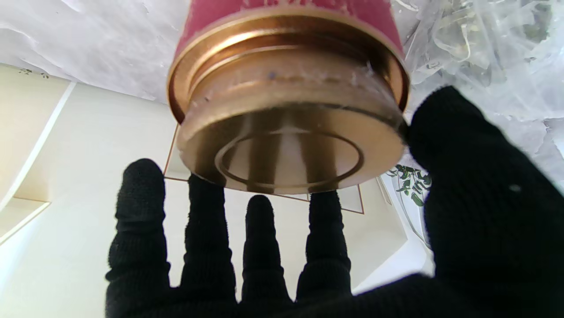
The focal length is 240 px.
**Would you say the spot at <261, 220> sits under 0.3 metres away from the camera? Answer yes or no.**
Yes

**If you measured straight from the spot at <346, 126> to the spot at <136, 70> with a ruler, what would you get in metres? Roughly is fine.**
0.36 metres

**From this vantage point, how far off is the spot at <393, 180> in metres? Roughly is fine.**
0.56 metres

**I'm trying to figure out if the spot at <228, 165> or the spot at <281, 224> is closer to the camera. Which?**
The spot at <228, 165>

**Can you measure the spot at <281, 224> to the spot at <261, 220> in metres? Roughly is fine.**
0.25 metres

**Compare the spot at <385, 241> with the spot at <346, 126>: which one is closer to the camera?**
The spot at <346, 126>

**please estimate depth for the spot at <136, 70>
Report lengths in metres. Roughly is fine.**
0.34 metres

